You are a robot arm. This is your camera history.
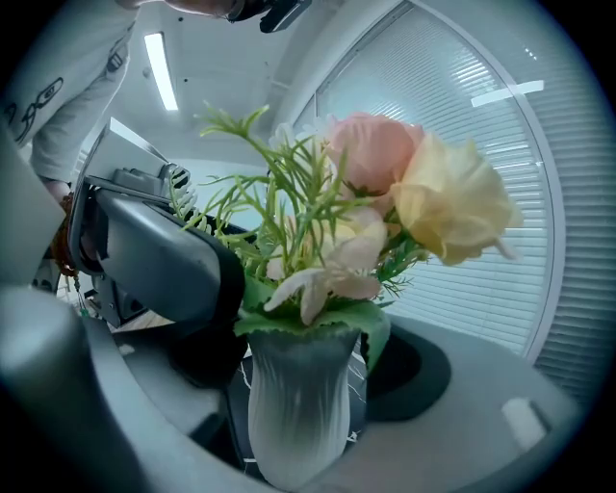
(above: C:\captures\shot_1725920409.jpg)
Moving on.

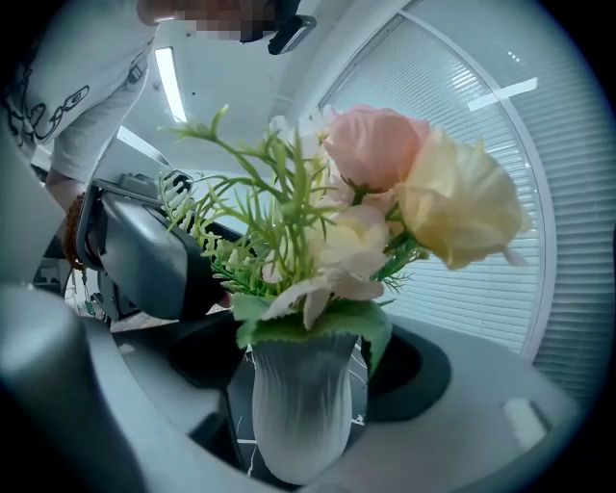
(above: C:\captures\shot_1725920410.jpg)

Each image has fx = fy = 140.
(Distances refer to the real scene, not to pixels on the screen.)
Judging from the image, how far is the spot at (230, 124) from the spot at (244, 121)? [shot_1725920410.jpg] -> The distance is about 0.30 m.
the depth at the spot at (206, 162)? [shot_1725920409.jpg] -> That's 2.35 m.
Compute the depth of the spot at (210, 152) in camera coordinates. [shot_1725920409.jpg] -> It's about 2.36 m away.
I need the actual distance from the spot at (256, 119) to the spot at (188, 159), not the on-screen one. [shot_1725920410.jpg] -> They're about 1.65 m apart.
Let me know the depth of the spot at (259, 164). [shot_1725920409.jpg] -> Estimated at 2.80 m.
